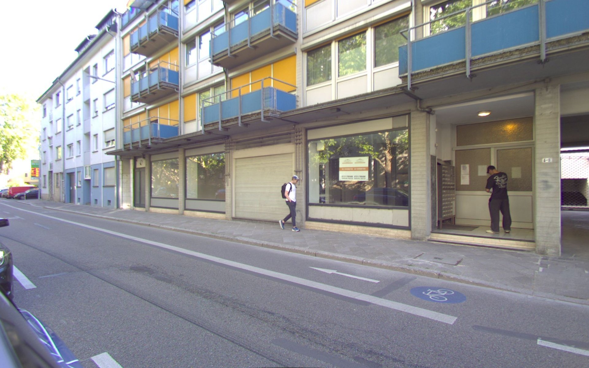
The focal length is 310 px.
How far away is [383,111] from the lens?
8.52 meters

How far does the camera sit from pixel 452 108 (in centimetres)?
788

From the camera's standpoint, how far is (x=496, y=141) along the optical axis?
8.90 meters

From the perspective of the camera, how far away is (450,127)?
31.0 ft

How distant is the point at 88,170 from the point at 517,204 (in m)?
29.9

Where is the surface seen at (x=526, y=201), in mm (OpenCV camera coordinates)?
(6480, 479, 8389)

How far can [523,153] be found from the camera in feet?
27.7

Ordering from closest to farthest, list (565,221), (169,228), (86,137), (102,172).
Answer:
(565,221)
(169,228)
(102,172)
(86,137)

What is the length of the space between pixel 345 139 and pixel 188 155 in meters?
8.93

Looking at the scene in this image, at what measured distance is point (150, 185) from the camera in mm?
18396

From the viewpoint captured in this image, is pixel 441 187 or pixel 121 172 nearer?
pixel 441 187

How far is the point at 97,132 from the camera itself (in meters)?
24.5

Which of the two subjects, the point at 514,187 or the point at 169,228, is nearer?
the point at 514,187

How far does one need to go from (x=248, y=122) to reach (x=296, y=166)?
220cm

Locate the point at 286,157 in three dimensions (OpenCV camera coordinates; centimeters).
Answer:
(-13, -91, 1109)

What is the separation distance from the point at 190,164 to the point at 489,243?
13498mm

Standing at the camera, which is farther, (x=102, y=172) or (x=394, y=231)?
(x=102, y=172)

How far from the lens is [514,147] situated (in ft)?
28.1

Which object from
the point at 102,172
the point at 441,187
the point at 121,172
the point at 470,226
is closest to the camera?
the point at 441,187

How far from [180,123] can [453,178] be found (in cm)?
1277

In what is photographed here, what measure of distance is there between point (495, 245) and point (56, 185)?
41.0m

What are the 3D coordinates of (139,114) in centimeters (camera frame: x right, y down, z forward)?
(-942, -418, 1911)

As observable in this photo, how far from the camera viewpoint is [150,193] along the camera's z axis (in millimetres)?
18333
